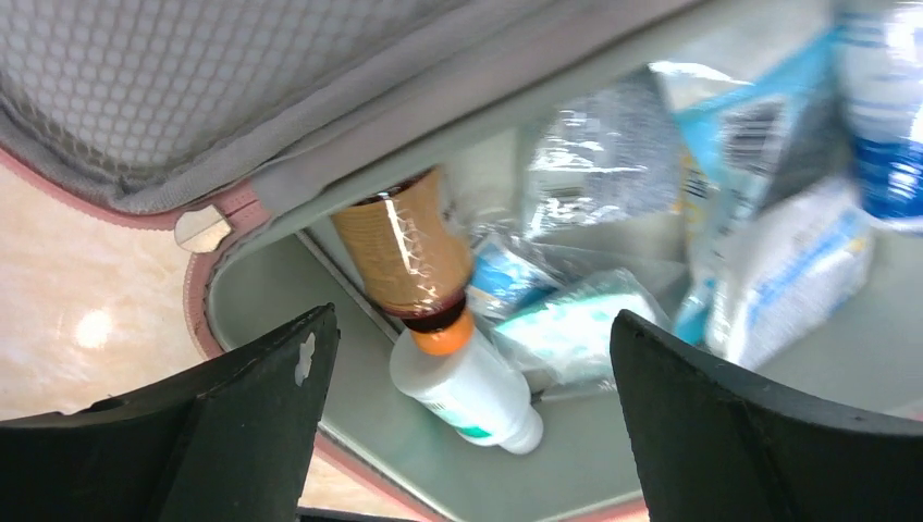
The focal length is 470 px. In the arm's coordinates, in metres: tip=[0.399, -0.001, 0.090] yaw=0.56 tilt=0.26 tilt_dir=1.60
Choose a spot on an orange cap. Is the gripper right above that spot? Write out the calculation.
Orange cap: pixel (437, 343)
Where the gripper would land: (459, 269)
Gap right in the picture ~ -0.010 m
Gap up in the picture ~ -0.042 m
Picture right, in the arm's axes = (cos(yaw), sin(yaw)) = (cos(0.56), sin(0.56)) = (0.847, 0.531)
Picture up, in the arm's axes = (-sin(yaw), cos(yaw)) = (-0.531, 0.847)
Move = gap right * picture right + gap up * picture up = -0.010 * (0.847, 0.531) + (-0.042) * (-0.531, 0.847) = (0.014, -0.041) m
Target = tip + move = (0.399, -0.001) + (0.014, -0.041) = (0.413, -0.042) m
Length of the move = sqrt(0.014**2 + (-0.041)**2) = 0.043 m
Lined up (within 0.02 m)? 0.043 >= 0.02, so no
